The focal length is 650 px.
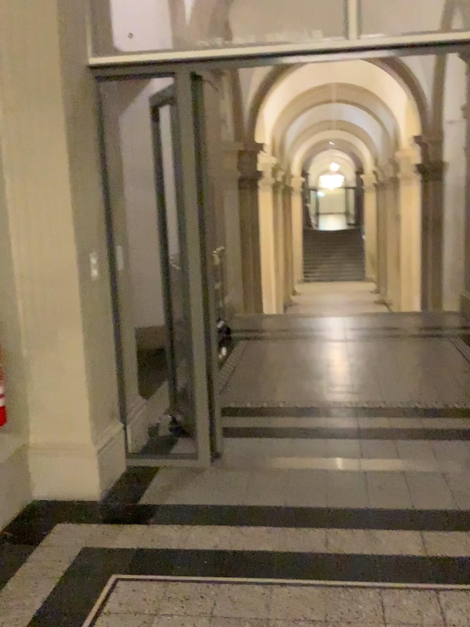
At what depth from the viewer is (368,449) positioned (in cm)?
380

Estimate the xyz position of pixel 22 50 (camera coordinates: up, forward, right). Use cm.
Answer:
(121, 301, -98)

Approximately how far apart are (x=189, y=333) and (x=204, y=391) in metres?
0.33

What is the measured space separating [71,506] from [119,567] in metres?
0.67

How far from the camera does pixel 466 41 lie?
123 inches

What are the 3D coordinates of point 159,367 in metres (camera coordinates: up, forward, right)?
(-0.39, 4.83, -0.56)

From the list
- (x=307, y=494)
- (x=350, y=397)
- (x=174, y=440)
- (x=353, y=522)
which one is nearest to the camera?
(x=353, y=522)

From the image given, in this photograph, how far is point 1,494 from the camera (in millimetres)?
3055

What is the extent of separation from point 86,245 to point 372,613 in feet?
7.00

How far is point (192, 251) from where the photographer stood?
3491 millimetres

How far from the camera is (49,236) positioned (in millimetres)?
3144

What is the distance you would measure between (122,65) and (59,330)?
141 cm

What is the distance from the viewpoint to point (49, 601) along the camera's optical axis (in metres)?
2.45

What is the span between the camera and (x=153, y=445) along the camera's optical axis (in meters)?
3.97

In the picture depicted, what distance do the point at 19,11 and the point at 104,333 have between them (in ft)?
5.26

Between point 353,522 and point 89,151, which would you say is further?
point 89,151

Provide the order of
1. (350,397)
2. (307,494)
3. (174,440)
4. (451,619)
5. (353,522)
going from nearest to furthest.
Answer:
(451,619) < (353,522) < (307,494) < (174,440) < (350,397)

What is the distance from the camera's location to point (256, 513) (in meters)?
3.06

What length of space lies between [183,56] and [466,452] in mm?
2632

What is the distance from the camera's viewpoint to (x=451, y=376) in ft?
16.0

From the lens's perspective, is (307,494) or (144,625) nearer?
(144,625)

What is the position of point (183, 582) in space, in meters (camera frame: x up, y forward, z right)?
(-1.03, 2.52, -0.20)

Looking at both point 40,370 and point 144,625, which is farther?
point 40,370
